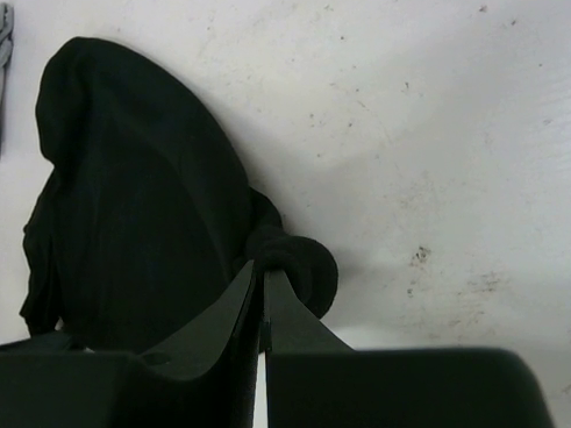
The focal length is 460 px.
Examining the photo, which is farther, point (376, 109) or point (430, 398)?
point (376, 109)

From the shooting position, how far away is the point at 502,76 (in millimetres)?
185

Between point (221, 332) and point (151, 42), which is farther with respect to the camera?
point (151, 42)

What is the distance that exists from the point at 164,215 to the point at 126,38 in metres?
0.172

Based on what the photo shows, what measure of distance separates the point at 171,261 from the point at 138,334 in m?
0.076

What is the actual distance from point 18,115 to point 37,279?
24.2cm

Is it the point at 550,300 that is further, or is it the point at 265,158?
the point at 265,158

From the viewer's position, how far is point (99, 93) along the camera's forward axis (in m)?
0.394

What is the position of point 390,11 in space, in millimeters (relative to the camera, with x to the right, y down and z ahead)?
(51, -98, 220)

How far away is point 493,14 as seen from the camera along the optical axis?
0.616 ft

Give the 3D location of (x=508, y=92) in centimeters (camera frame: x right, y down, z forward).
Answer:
(9.0, -4.9, 18.4)

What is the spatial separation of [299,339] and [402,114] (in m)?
0.158

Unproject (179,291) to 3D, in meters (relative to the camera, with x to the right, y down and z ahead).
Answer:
(-0.075, 0.055, 0.325)

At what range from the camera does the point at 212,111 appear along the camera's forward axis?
12.31 inches

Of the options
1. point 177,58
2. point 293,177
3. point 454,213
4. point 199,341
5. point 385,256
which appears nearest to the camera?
point 199,341

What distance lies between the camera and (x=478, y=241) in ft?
0.631

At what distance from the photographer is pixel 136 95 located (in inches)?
13.85

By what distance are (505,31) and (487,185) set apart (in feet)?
0.205

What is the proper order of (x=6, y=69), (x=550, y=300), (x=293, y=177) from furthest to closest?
(x=6, y=69) > (x=293, y=177) > (x=550, y=300)

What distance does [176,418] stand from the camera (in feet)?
0.150

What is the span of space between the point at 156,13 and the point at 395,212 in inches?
10.44

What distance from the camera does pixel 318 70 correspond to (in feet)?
0.820

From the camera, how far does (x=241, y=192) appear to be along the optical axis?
0.885 feet
